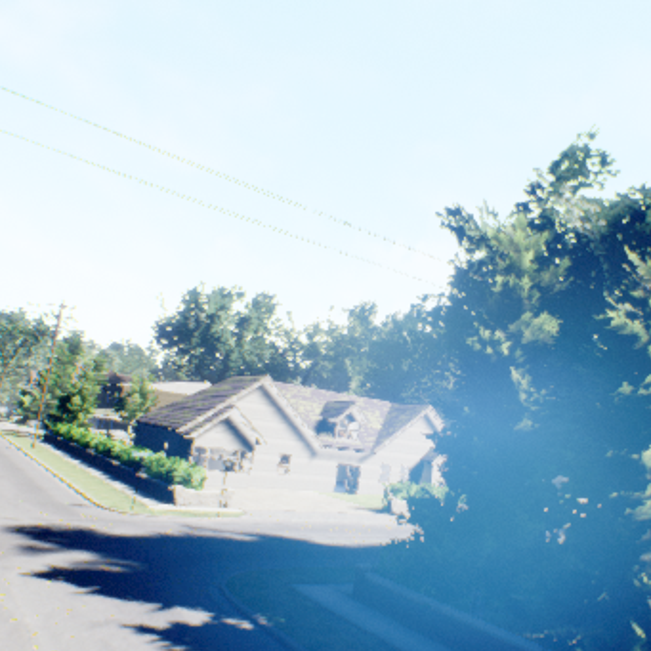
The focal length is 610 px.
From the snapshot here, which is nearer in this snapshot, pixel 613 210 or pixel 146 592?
pixel 146 592

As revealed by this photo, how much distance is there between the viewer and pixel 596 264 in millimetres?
17182

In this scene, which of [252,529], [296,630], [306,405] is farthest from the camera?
[306,405]

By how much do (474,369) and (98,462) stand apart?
35.6 metres

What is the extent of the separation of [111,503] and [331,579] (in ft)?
46.4

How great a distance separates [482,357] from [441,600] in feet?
19.6

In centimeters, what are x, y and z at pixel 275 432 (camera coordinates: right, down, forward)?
(-324, 783, 4402)

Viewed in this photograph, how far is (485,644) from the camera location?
40.3 ft

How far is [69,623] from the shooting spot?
13.0 metres

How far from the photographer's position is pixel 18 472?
3679 centimetres

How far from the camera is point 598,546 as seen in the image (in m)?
11.4

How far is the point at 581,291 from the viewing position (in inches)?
704

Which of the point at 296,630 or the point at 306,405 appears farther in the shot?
the point at 306,405

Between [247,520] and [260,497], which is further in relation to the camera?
[260,497]

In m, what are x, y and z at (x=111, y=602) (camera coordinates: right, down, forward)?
(-4.81, 6.47, 14.59)

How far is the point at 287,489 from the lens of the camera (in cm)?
4406

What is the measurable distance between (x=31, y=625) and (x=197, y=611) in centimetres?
337

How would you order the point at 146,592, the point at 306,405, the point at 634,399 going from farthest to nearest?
1. the point at 306,405
2. the point at 146,592
3. the point at 634,399

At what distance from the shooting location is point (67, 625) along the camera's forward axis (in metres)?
12.9

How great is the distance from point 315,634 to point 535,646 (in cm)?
475

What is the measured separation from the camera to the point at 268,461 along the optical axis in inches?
1714

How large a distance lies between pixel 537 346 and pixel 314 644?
8834 mm

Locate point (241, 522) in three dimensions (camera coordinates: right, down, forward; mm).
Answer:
(-3581, 8937, 27644)
